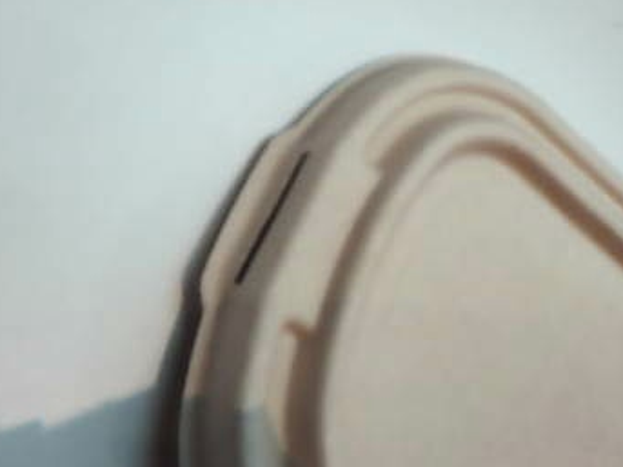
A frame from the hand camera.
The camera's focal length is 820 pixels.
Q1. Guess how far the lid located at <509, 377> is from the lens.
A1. 16.2 cm.

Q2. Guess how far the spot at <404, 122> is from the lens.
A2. 16.0 cm.

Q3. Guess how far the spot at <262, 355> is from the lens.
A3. 13.2 cm.

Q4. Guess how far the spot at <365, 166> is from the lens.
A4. 15.0 cm.

